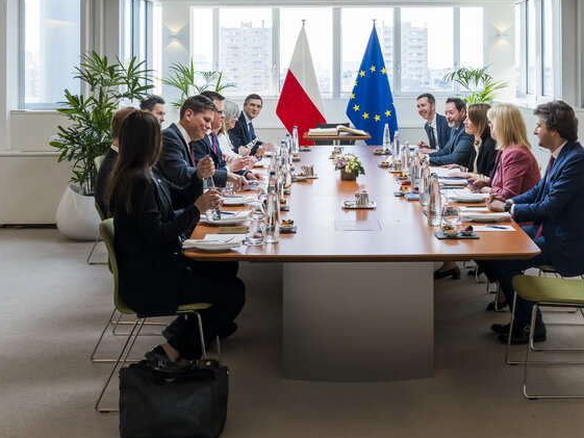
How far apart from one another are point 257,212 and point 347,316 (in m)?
0.63

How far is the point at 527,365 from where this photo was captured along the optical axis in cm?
397

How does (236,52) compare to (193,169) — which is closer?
(193,169)

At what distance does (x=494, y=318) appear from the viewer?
5.37m

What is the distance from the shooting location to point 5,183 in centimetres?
892

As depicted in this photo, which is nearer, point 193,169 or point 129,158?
point 129,158

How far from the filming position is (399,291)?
4.20 metres

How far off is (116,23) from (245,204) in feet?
17.4

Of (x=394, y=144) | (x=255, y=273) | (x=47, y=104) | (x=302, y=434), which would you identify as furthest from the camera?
(x=47, y=104)

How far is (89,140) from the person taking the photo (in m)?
8.07

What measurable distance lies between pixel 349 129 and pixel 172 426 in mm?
7137

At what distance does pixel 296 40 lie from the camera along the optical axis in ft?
43.5

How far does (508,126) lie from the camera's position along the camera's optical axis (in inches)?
224

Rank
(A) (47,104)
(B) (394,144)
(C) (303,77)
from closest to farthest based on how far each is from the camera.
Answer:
(B) (394,144) < (A) (47,104) < (C) (303,77)

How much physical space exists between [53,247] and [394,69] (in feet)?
22.8

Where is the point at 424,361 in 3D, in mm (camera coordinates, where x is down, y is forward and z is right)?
(670, 4290, 621)

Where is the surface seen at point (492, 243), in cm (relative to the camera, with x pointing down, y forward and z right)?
(11, 399, 88)

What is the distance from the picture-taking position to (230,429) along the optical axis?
3709mm

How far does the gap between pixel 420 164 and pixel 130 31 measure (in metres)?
5.80

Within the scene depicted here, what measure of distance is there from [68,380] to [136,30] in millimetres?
7402

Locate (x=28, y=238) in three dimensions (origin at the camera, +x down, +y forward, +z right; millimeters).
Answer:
(179, 8376, -2371)

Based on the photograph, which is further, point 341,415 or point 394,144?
point 394,144

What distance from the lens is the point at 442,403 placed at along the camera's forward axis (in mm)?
3967
